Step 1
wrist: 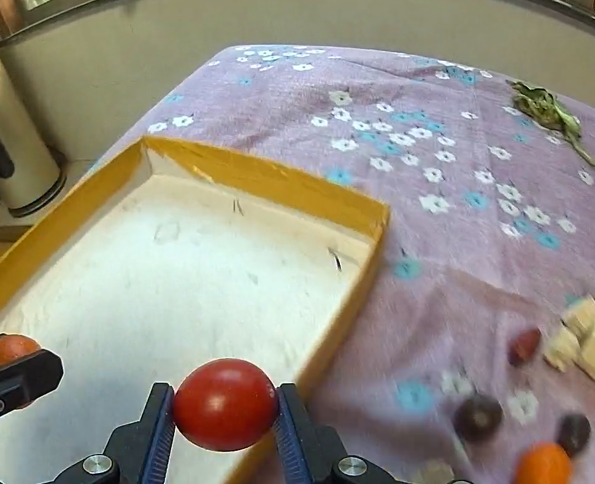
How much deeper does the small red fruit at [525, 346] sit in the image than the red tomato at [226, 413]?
The distance from the camera to the small red fruit at [525, 346] exceeds that to the red tomato at [226, 413] by 10.1cm.
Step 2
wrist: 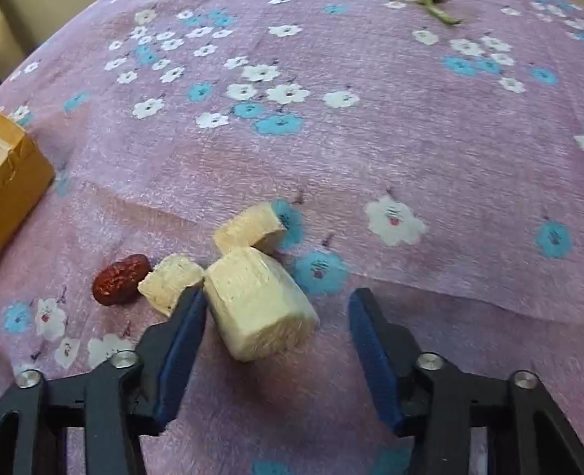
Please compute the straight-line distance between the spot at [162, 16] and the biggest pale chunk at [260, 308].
Measured point to point, the spot at [162, 16] and the biggest pale chunk at [260, 308] are 35.3cm apart.
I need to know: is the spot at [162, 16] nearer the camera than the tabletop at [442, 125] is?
No
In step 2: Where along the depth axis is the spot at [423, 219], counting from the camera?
The spot at [423, 219] has a depth from the camera of 14.4cm.
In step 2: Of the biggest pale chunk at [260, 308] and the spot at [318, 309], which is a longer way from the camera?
Checking the biggest pale chunk at [260, 308] against the spot at [318, 309], the farther from the camera turns out to be the spot at [318, 309].
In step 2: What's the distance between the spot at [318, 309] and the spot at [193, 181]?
As the crow flies, the spot at [318, 309] to the spot at [193, 181] is 9.1cm.
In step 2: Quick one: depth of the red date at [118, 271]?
The red date at [118, 271] is at a depth of 13.0cm.
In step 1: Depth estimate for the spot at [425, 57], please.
The camera's distance to the spot at [425, 57] comes out to 105.1cm.
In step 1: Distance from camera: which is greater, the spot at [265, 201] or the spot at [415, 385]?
Checking the spot at [265, 201] against the spot at [415, 385], the farther from the camera turns out to be the spot at [265, 201].
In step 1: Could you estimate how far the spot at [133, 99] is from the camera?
The z-distance from the camera to the spot at [133, 99] is 144.7cm.
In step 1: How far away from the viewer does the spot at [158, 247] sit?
In camera coordinates, the spot at [158, 247] has a depth of 27.5cm.
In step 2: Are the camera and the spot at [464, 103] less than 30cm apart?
Yes
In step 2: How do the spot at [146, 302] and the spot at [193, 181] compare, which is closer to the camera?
Between the spot at [193, 181] and the spot at [146, 302], the nearer to the camera turns out to be the spot at [146, 302].
